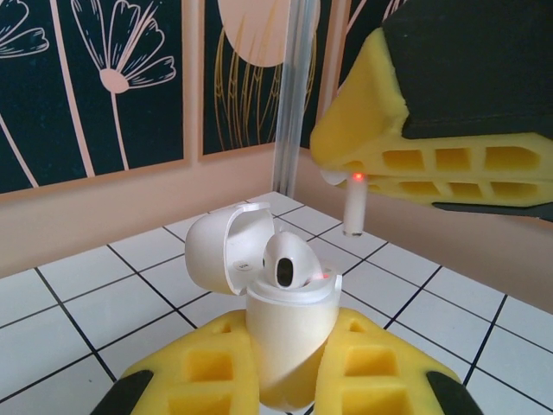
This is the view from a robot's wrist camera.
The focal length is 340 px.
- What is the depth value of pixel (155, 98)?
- 53.9 centimetres
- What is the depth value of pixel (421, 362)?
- 6.5 centimetres
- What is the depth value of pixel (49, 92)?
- 43.0 centimetres
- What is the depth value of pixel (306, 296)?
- 7.2 centimetres
